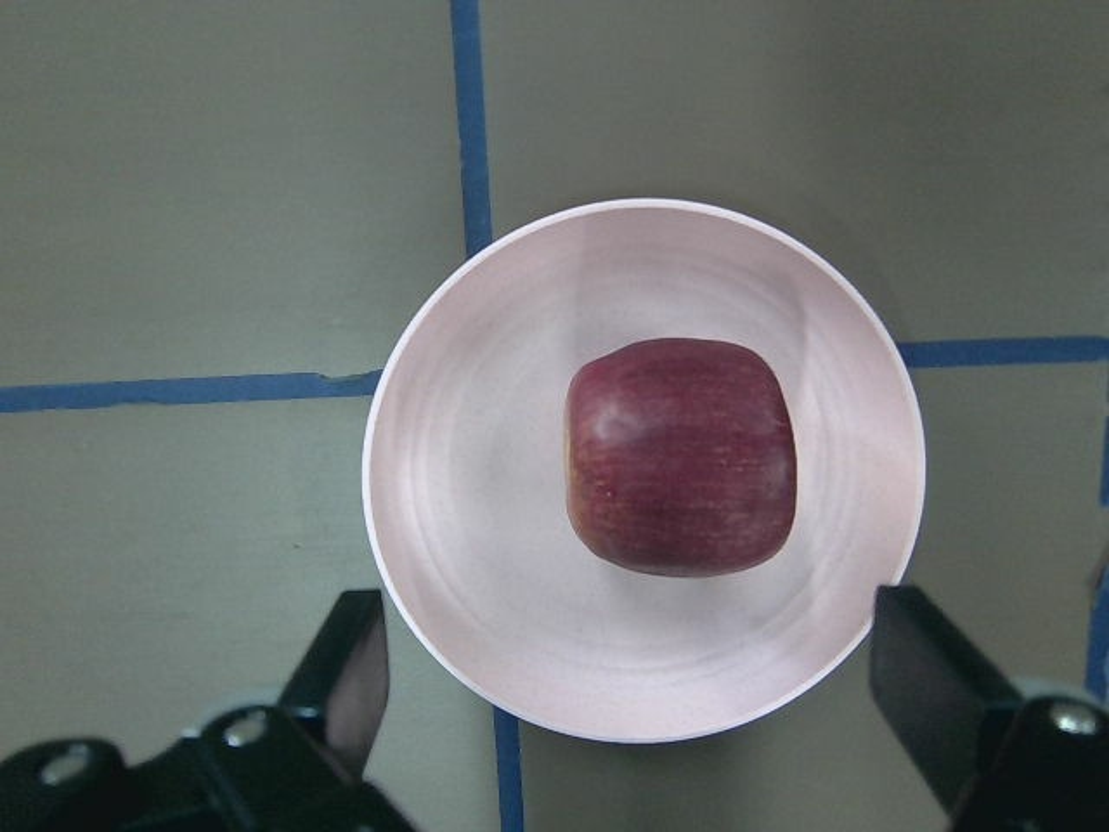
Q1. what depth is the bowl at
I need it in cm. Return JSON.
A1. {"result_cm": 31.8}

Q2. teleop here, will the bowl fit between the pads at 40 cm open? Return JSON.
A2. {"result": true}

